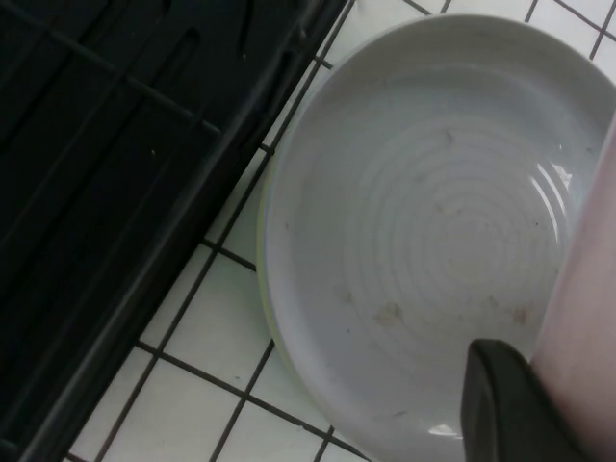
- measured depth of the point at (270,449) (inches): 11
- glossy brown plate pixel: Glossy brown plate not found.
- the point at (244,184) depth (inches): 11
